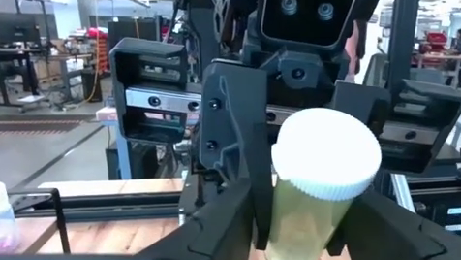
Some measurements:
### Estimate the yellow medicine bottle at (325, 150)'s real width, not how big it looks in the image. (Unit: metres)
0.024 m.

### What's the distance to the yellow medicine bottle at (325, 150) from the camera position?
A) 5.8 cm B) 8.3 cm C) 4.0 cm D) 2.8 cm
B

